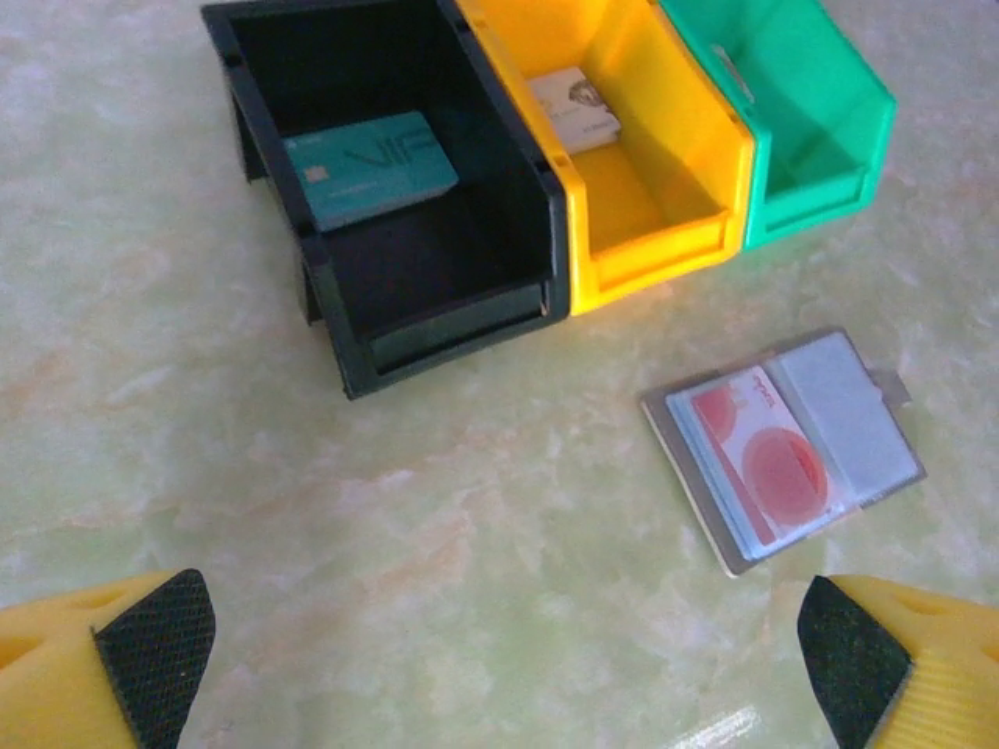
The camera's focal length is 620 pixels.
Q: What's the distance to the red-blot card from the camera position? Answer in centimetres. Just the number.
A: 33.3
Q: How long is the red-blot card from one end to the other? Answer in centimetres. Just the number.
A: 8.6
